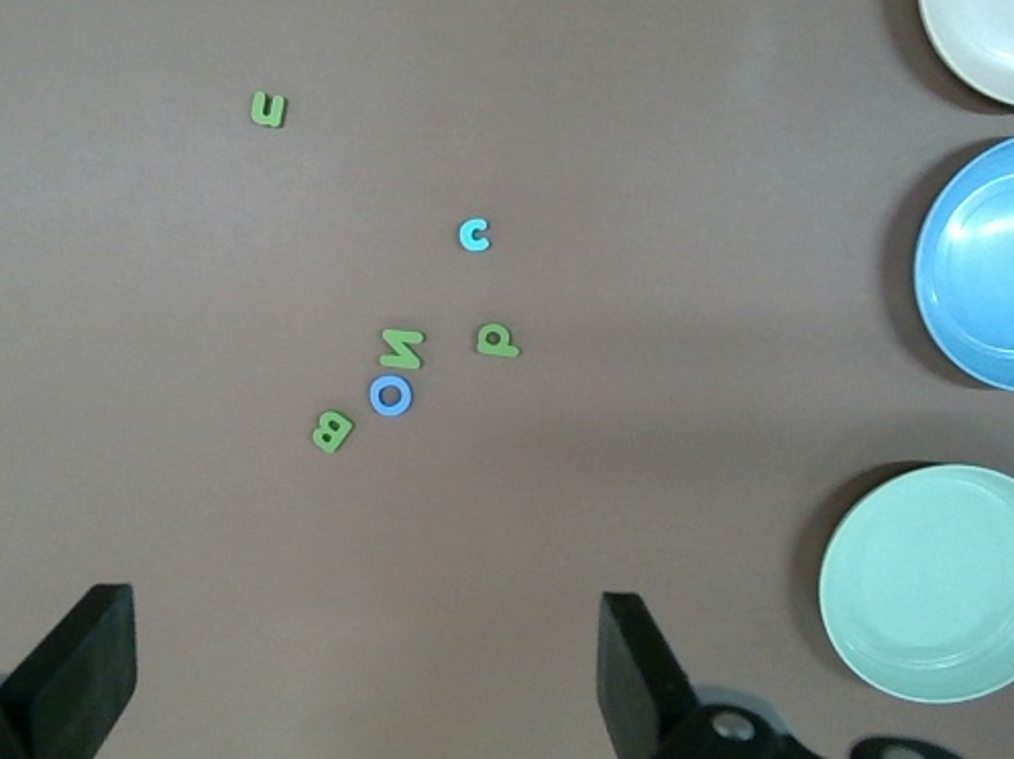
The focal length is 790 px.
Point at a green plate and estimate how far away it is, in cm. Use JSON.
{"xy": [943, 566], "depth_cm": 64.0}
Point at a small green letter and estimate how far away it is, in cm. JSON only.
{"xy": [332, 430], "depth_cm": 63.8}
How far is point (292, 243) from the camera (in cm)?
62.5
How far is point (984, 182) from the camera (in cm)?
59.9
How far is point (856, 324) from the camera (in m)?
0.62
